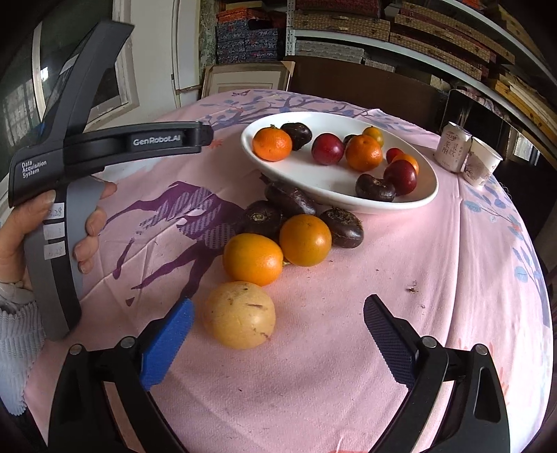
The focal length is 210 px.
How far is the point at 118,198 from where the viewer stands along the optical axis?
0.216 m

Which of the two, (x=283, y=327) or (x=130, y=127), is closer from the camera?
(x=130, y=127)

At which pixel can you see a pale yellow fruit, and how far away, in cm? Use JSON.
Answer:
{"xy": [239, 314], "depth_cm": 10.3}

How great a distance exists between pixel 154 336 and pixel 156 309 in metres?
0.073

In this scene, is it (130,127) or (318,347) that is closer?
(130,127)

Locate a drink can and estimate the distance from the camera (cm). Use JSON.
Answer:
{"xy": [453, 146], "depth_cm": 27.2}

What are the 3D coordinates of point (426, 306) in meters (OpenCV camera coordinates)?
(0.116, 0.055, 0.135)

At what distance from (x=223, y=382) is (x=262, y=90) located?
2.400 ft

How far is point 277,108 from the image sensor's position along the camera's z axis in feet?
1.435

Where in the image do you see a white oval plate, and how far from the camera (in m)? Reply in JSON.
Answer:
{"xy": [313, 176], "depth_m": 0.229}

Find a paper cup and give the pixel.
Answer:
(482, 166)

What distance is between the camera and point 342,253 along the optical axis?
17.1cm

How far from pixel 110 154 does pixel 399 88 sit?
47.91 inches

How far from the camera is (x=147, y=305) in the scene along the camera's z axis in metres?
0.131

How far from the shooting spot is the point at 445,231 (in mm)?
191

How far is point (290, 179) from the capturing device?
0.171 m

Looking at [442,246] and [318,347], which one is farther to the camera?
[442,246]

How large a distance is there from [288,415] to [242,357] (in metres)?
0.046

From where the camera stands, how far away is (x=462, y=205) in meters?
0.226

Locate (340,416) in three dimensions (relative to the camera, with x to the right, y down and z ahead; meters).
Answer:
(0.034, 0.103, 0.088)

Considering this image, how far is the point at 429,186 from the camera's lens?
0.204 metres

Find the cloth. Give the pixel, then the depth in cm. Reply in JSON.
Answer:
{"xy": [383, 265], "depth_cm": 16.4}
